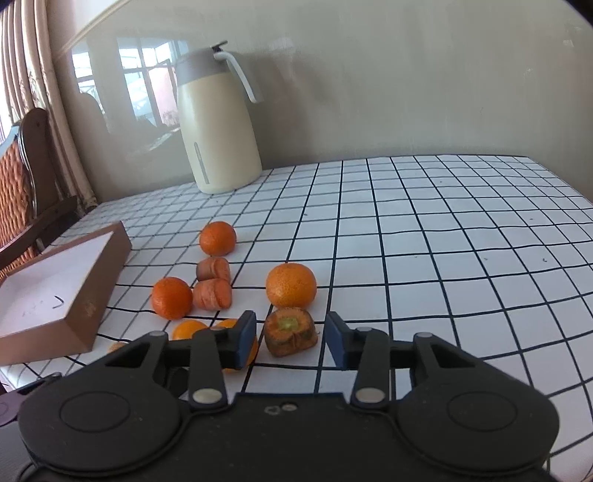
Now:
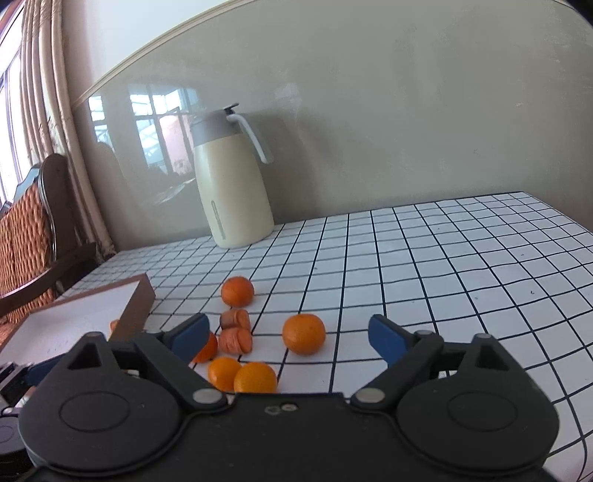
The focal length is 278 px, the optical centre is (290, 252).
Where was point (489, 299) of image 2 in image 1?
[499, 261]
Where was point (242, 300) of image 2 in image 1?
[223, 248]
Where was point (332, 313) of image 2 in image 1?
[324, 264]
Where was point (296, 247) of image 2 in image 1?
[285, 192]
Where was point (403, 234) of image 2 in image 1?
[402, 184]
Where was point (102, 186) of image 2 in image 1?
[84, 137]
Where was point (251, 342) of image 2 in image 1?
[231, 295]
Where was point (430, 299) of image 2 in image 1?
[435, 254]
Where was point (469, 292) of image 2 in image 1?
[477, 251]
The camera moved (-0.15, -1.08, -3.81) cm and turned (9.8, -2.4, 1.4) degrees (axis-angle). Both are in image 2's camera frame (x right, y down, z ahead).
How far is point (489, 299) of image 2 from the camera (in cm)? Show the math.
Match in image 1: (499, 261)
Lens distortion: too large to triangulate
Estimated depth: about 22.9 cm
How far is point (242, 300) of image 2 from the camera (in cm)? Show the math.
Match in image 1: (223, 248)
Lens distortion: small
With the camera's turn undone = (223, 248) rotated by (-9.8, 2.4, -1.4) degrees = (235, 297)
Parallax in x = 235 - 242 = -7 px, too small to triangulate
Estimated depth: about 33.3 cm
